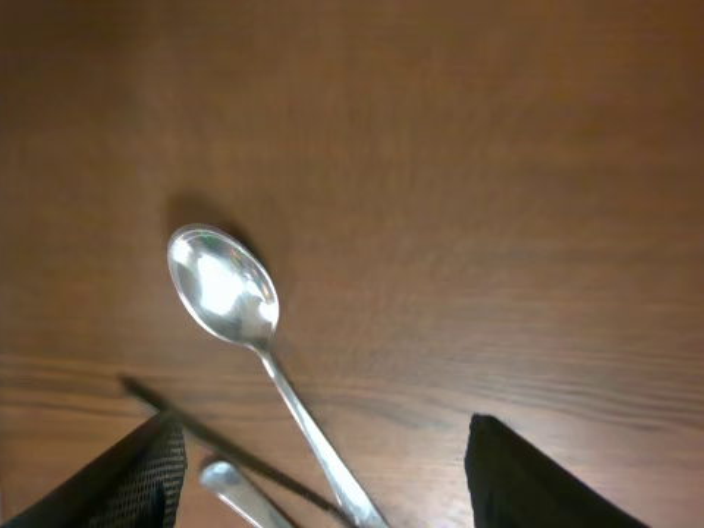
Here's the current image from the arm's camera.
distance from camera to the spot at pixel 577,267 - 0.238 m
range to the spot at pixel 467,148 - 0.229 m
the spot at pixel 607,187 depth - 0.233 m
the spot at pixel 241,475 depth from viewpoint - 0.245 m
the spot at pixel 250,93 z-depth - 0.222 m
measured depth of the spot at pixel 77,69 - 0.218 m
